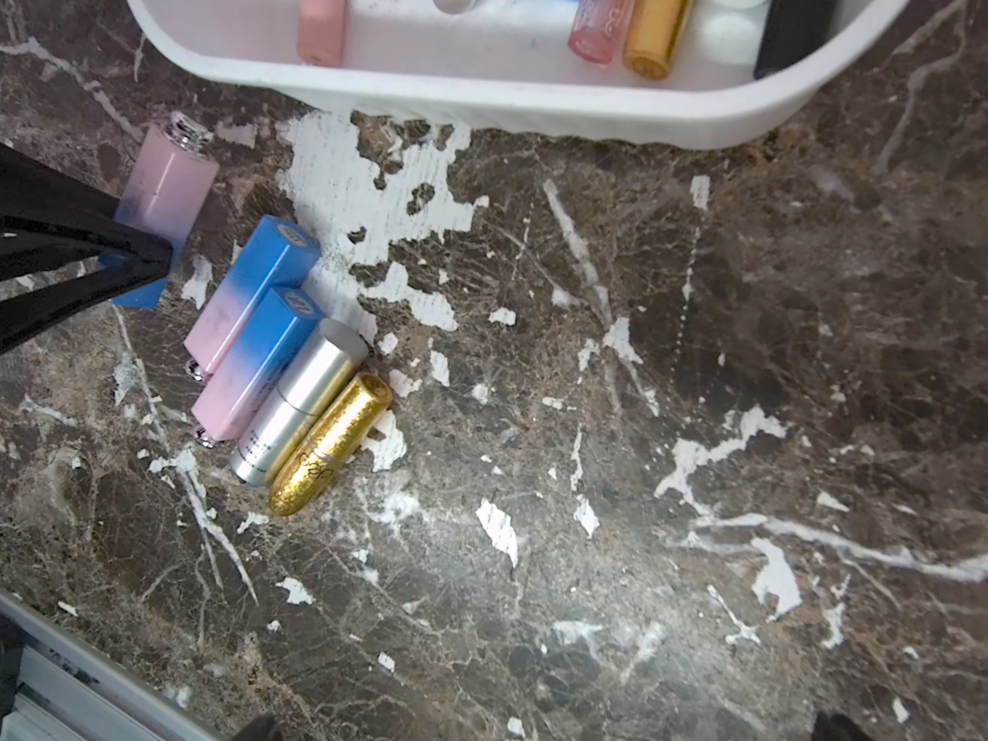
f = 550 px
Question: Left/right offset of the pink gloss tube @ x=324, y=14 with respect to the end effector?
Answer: left: 0.090 m

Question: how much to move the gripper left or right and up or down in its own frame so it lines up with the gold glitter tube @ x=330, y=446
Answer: left: 0.092 m / down: 0.037 m

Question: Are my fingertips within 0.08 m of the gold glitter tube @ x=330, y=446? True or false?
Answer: false

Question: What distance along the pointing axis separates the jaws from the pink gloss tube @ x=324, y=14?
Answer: 0.192 m

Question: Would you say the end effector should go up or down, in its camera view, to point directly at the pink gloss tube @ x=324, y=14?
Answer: up

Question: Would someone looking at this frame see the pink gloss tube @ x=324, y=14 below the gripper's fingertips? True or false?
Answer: false

